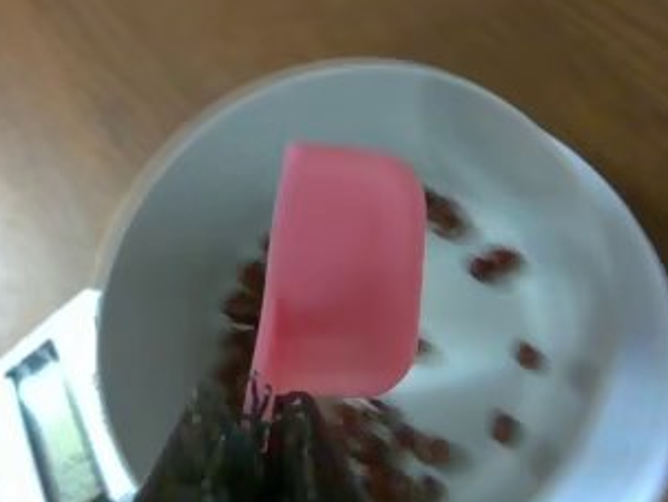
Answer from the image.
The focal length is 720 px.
1. What's the grasp width for the pink scoop?
2.4 centimeters
2. Tell me how far into the scene the pink scoop sits, measured from the camera.
10.8 centimeters
3. What is the longest dimension of the pink scoop?
3.8 centimeters
